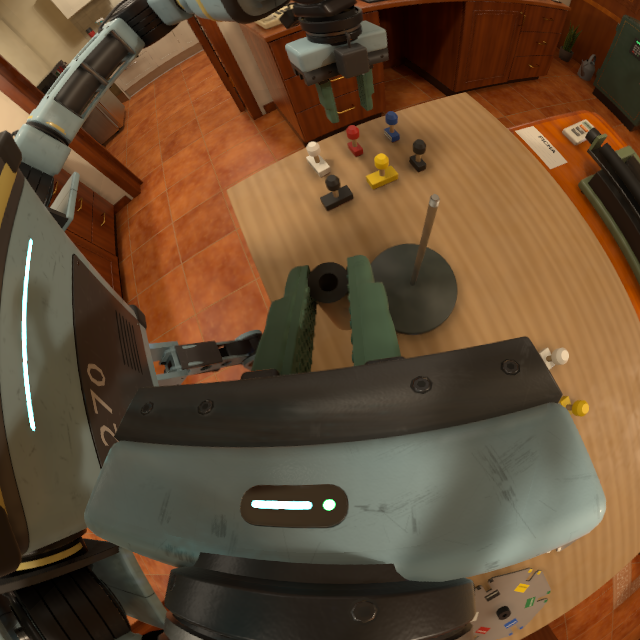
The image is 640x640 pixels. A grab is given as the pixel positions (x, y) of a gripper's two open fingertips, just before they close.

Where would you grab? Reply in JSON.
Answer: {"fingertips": [[381, 129], [400, 122]]}

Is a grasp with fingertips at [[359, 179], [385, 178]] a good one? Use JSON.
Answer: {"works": false, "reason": "slips"}

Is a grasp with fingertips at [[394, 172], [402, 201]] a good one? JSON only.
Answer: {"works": false, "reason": "finger_hits_object"}

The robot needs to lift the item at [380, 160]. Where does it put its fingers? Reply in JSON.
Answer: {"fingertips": [[368, 170], [394, 170]]}

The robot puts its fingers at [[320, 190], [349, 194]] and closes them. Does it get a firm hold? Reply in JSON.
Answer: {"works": true}

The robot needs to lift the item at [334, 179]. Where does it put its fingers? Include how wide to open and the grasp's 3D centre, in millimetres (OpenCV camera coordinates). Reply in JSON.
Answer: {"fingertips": [[317, 189], [352, 193]], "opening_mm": 58, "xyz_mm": [24, -207, 447]}

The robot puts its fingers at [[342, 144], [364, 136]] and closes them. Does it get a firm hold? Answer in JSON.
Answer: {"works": true}

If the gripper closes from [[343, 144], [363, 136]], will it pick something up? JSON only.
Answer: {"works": true}

